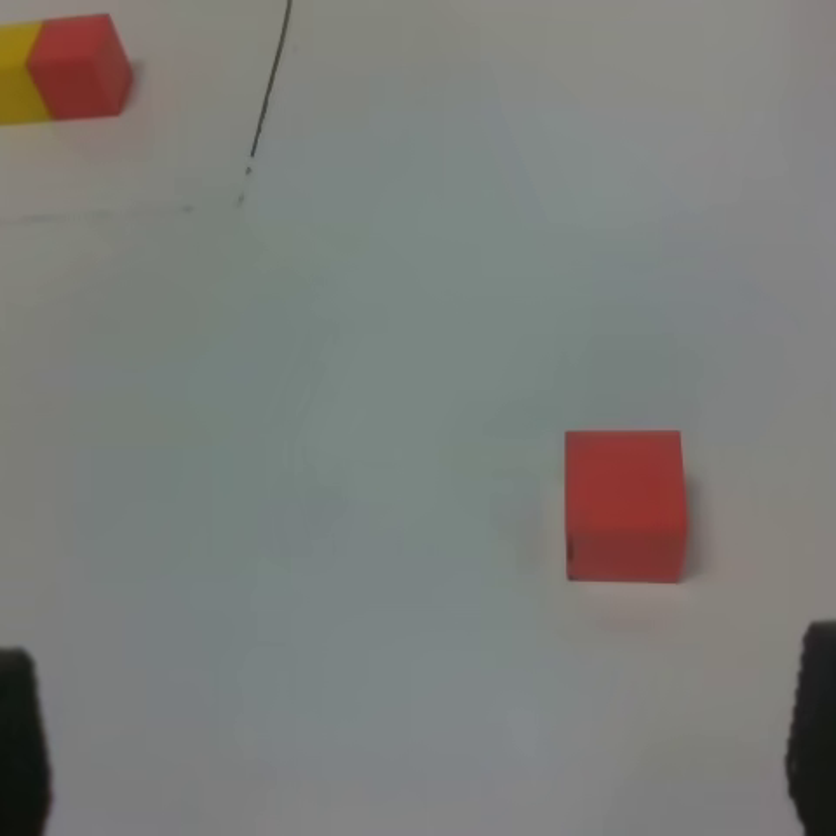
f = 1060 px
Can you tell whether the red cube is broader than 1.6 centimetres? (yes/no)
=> yes
